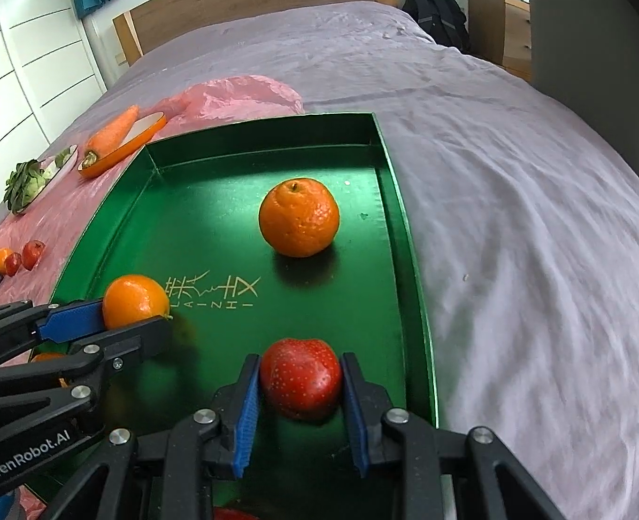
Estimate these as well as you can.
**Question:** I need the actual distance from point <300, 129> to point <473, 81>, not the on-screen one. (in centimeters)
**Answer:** Around 37 centimeters.

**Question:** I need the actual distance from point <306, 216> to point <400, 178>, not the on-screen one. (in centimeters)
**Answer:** Around 10 centimeters.

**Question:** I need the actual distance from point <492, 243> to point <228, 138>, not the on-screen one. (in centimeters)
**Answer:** Around 22 centimeters.

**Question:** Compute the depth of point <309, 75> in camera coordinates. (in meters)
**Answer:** Point <309, 75> sits about 0.42 meters away.

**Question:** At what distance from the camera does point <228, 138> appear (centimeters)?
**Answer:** Estimated at 23 centimeters.

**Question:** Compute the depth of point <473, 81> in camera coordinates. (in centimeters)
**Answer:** It's 37 centimeters away.

